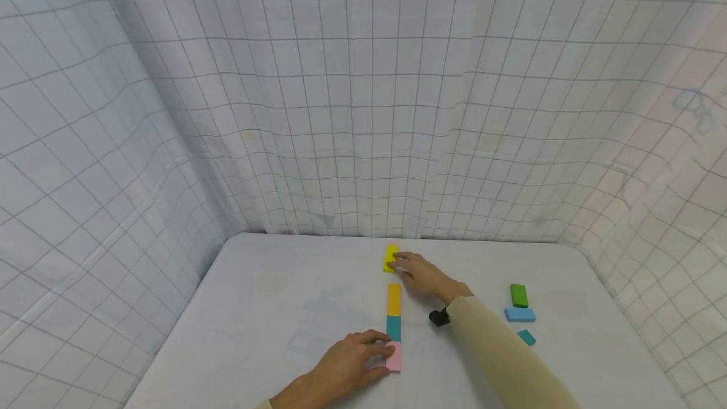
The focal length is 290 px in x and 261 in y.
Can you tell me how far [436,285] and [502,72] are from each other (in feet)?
1.562

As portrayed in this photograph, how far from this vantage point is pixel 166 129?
61.6cm

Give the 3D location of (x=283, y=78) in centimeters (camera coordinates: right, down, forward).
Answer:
(-15.2, -26.4, 56.5)

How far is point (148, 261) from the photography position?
1.819 ft

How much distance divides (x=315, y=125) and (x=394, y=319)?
19.60 inches

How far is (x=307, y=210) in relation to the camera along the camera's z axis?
80.8 centimetres

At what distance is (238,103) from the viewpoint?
62.3 cm

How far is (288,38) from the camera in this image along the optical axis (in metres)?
0.518

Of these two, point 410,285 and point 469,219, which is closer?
point 410,285

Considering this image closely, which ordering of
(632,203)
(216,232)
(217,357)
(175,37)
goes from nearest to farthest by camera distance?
(175,37) < (217,357) < (632,203) < (216,232)

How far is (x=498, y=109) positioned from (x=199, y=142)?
64.2 cm

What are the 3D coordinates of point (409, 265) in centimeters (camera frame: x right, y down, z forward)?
(10.7, 16.0, 68.4)

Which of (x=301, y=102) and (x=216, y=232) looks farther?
(x=216, y=232)

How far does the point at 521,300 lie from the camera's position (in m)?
0.668

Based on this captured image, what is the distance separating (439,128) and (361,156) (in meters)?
0.184

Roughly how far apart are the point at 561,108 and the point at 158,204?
0.823 m

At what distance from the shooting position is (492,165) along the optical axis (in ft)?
2.276

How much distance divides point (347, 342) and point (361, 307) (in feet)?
0.479

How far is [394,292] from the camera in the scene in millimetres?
695

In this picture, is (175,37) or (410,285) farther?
(410,285)

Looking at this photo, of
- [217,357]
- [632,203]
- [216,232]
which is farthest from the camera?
[216,232]

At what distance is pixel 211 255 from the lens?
799 millimetres

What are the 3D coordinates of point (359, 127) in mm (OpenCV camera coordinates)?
(-8, -183, 630)
